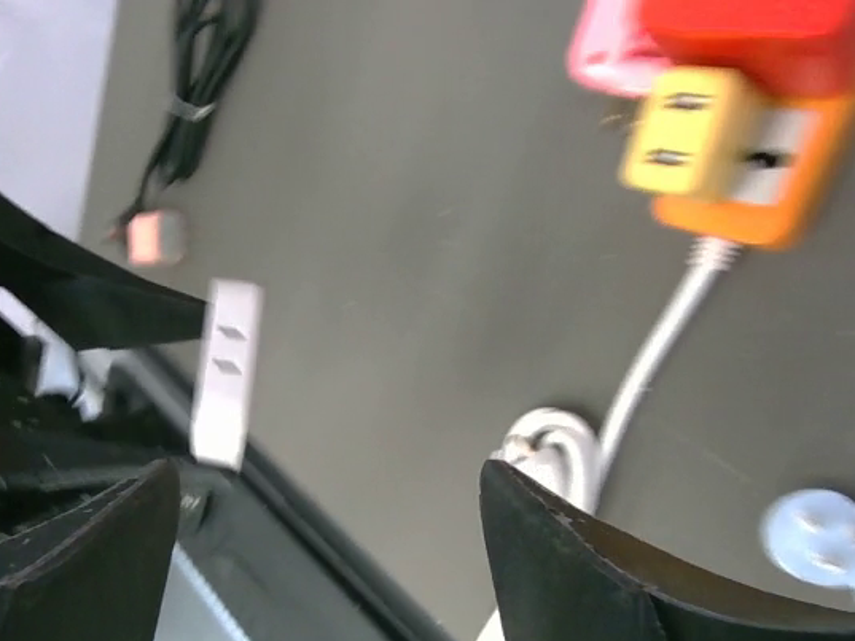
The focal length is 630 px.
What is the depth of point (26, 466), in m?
0.193
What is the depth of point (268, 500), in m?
0.506
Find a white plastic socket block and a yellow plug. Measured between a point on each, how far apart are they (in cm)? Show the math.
White plastic socket block: at (220, 425), depth ≈ 20.5 cm
Yellow plug: at (698, 126), depth ≈ 20.4 cm
Difference across the image ≈ 18.6 cm
Depth difference = 20.5 - 20.4 = 0.1 cm
Distance = √(difference across the image² + depth difference²) = √(18.6² + 0.1²) = 18.6 cm
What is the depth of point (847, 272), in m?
0.240
